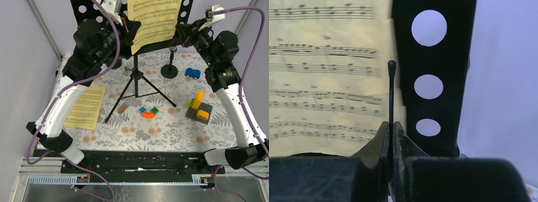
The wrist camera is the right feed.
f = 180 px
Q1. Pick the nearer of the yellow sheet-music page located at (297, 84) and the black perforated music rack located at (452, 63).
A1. The black perforated music rack

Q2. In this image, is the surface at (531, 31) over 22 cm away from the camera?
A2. Yes

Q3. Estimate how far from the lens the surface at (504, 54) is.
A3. 43.9 cm

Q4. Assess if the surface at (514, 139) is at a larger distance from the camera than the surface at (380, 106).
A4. Yes

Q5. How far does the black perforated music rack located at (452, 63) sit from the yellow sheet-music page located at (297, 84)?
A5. 13.9 cm

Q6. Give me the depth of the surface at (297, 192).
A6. 2.9 cm

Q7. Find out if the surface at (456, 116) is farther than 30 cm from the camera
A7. No

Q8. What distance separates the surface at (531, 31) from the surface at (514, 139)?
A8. 31.0 cm

